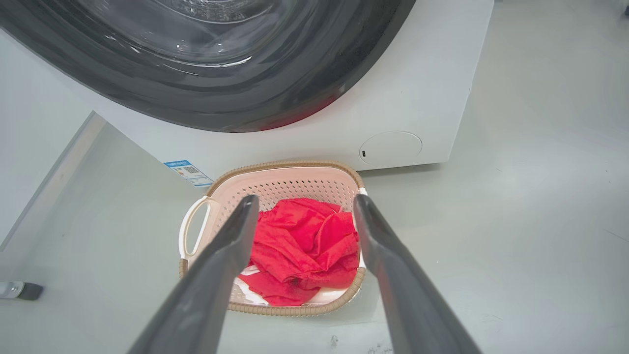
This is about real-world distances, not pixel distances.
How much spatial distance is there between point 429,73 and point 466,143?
259 millimetres

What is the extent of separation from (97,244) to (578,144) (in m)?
1.120

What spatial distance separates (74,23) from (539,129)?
0.791 metres

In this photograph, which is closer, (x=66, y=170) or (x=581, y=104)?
(x=581, y=104)

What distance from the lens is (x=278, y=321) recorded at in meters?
0.425

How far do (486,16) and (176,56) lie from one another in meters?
0.379

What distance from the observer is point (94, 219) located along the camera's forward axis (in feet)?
2.218

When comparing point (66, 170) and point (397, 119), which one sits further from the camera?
point (66, 170)

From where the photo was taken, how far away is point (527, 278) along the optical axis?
0.356 meters

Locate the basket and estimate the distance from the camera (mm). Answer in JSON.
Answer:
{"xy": [280, 165], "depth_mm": 427}

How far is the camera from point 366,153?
457mm

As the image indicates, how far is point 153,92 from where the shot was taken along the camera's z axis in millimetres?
345

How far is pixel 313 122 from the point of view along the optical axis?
1.300 ft

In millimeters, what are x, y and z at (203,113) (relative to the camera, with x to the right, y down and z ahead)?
(-169, -123, 361)

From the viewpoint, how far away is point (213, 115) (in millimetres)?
363

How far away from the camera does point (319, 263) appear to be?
0.367m

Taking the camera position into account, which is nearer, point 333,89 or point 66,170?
point 333,89

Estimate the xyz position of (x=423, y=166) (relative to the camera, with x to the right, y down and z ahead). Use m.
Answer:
(0.229, -0.060, 0.510)
